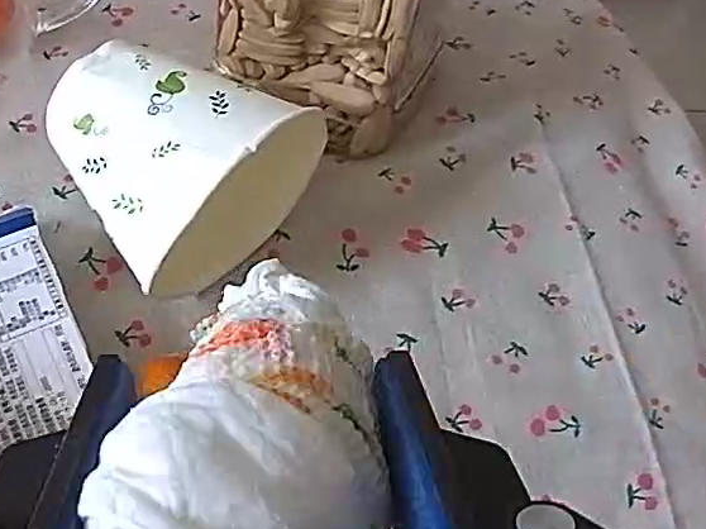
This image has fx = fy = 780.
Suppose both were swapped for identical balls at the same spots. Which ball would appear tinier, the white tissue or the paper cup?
the paper cup
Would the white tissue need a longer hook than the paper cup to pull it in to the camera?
no
